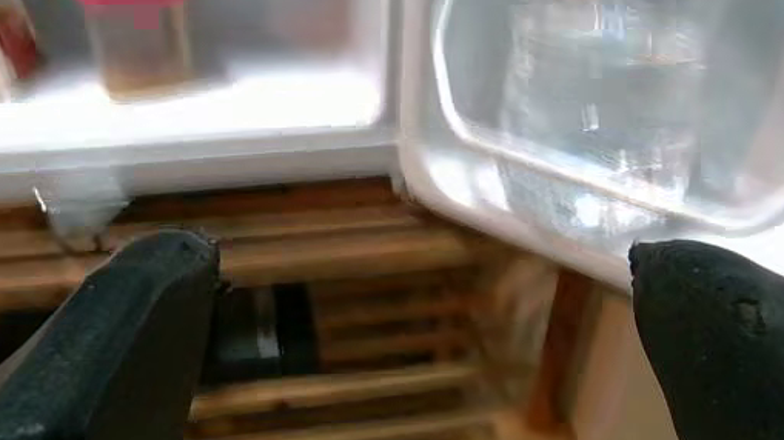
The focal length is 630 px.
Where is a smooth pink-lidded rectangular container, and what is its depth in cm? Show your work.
Pixel: (131, 0)
Edge pixels: (90, 30), (185, 26)
Apparent size = √((185 - 90)² + (30 - 26)²) = 95 px
Real size ≈ 5.6 cm
Depth = focal length · real size / apparent size = 630 · 5.6 / 95 = 37.1 cm
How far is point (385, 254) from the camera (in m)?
0.349
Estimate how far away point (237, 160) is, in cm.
37.3
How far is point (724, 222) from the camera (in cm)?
19.3
